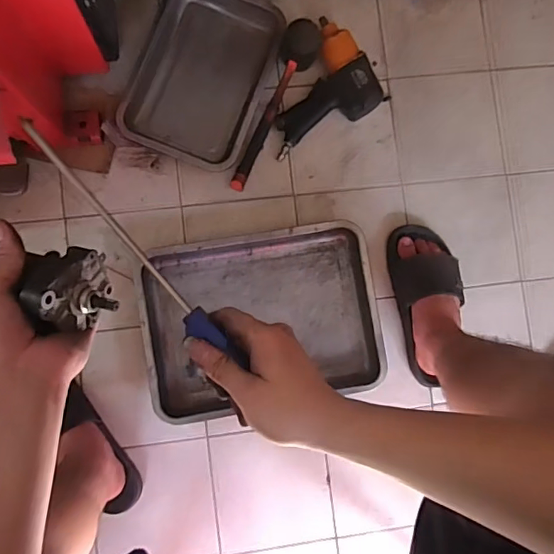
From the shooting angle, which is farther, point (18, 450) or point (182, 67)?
point (182, 67)

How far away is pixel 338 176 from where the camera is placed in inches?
36.06

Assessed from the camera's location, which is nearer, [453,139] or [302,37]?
[302,37]

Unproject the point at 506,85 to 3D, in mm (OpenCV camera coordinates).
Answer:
(446, -373, 979)

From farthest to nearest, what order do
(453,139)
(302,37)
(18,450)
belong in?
1. (453,139)
2. (302,37)
3. (18,450)

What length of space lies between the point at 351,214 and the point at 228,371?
60.2cm

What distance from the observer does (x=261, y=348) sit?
37.4 cm

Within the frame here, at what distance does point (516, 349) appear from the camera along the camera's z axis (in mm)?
587

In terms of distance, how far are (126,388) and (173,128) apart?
46.1cm

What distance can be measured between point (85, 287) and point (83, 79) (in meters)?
0.66

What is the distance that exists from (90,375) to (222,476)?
0.29 m

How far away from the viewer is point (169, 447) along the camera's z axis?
0.86 m

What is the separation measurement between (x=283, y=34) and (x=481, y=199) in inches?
18.60

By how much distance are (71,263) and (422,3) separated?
0.90 m

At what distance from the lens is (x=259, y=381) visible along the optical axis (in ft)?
1.20

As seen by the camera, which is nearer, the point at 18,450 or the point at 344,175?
the point at 18,450

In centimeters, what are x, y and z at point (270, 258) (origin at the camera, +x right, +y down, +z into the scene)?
(-1.2, -3.4, 90.1)

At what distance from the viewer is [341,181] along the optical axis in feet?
3.01

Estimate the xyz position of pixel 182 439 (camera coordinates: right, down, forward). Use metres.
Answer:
(-0.162, 0.280, 0.865)

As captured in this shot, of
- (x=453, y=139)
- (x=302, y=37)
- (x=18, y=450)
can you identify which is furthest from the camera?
(x=453, y=139)

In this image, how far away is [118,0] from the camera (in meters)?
0.92

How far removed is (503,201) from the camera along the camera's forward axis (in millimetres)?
954

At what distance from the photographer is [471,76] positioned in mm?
972
